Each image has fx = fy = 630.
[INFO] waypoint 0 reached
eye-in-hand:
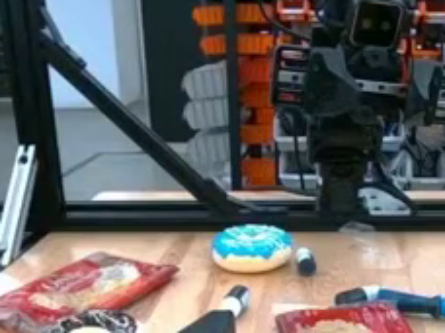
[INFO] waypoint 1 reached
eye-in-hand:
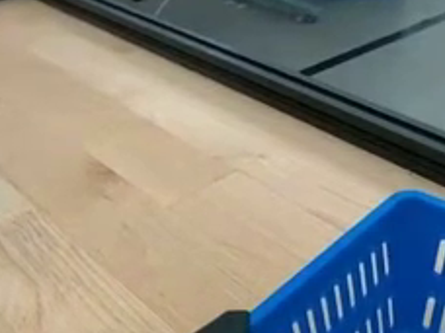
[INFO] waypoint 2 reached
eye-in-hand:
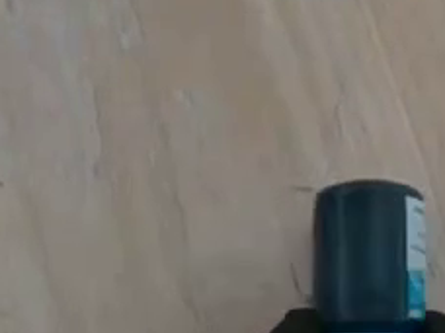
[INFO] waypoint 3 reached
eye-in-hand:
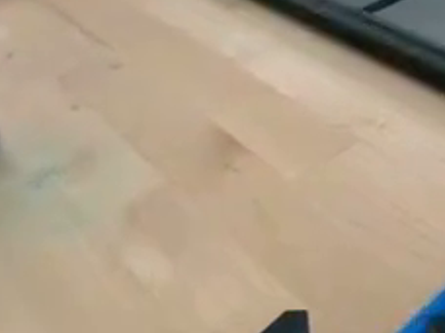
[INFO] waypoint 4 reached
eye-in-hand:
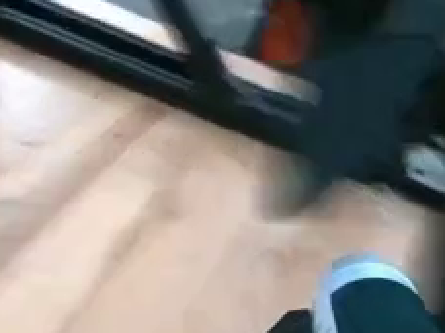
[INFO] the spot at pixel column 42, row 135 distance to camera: 447 mm
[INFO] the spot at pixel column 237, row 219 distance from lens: 422 mm
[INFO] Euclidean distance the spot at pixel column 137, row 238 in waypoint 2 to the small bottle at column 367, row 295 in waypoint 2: 40 mm
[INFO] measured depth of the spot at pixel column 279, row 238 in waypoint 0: 647 mm
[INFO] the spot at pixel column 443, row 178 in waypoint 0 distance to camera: 2258 mm
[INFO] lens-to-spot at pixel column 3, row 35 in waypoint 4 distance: 566 mm
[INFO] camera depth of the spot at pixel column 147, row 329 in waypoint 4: 313 mm
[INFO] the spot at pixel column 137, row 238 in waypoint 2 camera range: 108 mm
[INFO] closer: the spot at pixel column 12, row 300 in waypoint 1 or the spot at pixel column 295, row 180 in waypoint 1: The spot at pixel column 12, row 300 in waypoint 1
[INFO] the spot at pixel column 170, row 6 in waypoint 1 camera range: 3376 mm
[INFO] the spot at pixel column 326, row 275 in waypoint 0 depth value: 615 mm
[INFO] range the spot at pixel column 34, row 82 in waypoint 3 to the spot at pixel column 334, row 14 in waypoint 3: 215 mm
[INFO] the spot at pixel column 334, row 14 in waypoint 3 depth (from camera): 441 mm
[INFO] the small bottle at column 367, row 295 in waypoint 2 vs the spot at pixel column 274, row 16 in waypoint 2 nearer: The small bottle at column 367, row 295 in waypoint 2
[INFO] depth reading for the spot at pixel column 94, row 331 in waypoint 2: 103 mm
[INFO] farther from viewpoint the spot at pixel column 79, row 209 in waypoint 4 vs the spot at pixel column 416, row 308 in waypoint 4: The spot at pixel column 79, row 209 in waypoint 4
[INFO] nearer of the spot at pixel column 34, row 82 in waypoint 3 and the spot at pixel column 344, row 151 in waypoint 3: The spot at pixel column 344, row 151 in waypoint 3
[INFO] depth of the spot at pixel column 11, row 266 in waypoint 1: 304 mm
